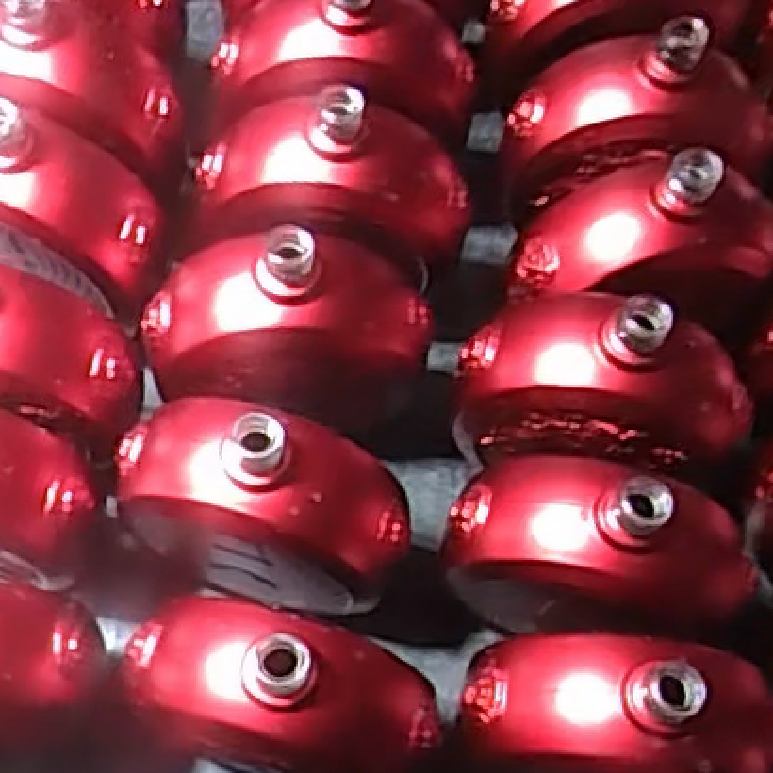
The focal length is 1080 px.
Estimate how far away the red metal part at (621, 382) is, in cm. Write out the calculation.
Endpoints: (456, 374), (747, 391)
Actual span ~ 13.9 cm
Span in the image = sqrt((747 - 456)**2 + (391 - 374)**2) = 291 px
Depth = focal length * actual span / span in the image = 1080 * 13.9 / 291 = 51.6 cm
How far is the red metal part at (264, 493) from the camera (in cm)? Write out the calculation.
Endpoints: (117, 461), (411, 546)
Actual span ~ 14.1 cm
Span in the image = sqrt((411 - 117)**2 + (546 - 461)**2) = 306 px
Depth = focal length * actual span / span in the image = 1080 * 14.1 / 306 = 49.8 cm
